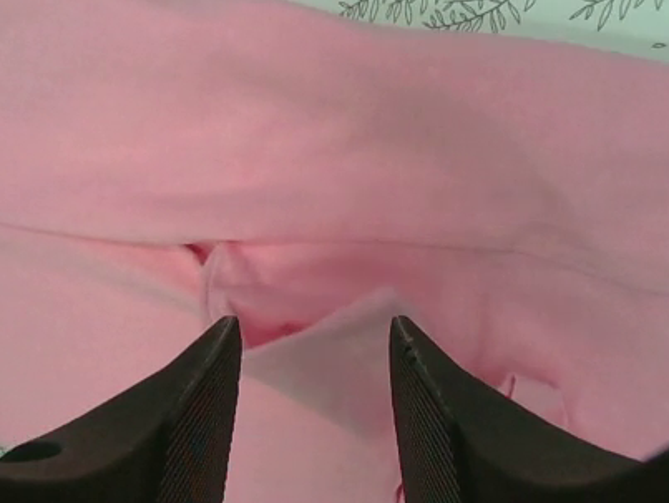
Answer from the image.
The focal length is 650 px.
What is the direct line distance between the surface at (186, 171) and the surface at (424, 156)?
Answer: 8.6 centimetres
Is the separation between the surface at (424, 156) and the camera under 40 centimetres? Yes or no?
Answer: yes
Looking at this photo, what's the depth of the surface at (186, 263)?
Answer: 24.7 centimetres
I'm trying to tell which is farther from the camera, the surface at (440, 213) or the surface at (382, 414).
Answer: the surface at (382, 414)
how far between the surface at (440, 213) and the surface at (382, 414)
Answer: 8.1 centimetres
How far is the surface at (151, 485) from where the picture was taken?
Answer: 7.1 centimetres
How much extra depth does the surface at (148, 366) have over the surface at (186, 171)?
Answer: 4.1 centimetres
